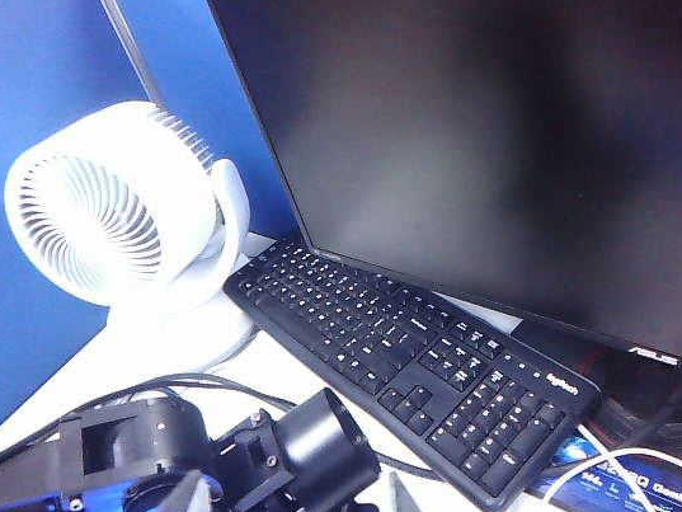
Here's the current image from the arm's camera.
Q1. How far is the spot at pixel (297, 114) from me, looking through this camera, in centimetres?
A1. 43cm

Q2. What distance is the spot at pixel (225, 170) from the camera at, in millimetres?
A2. 656mm

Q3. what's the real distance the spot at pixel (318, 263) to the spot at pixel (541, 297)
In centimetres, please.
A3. 35cm

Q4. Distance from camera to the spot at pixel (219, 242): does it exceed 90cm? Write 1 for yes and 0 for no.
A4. 0

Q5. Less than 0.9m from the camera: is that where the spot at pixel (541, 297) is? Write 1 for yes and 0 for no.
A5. 1

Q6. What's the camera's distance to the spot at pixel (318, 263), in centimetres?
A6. 72cm

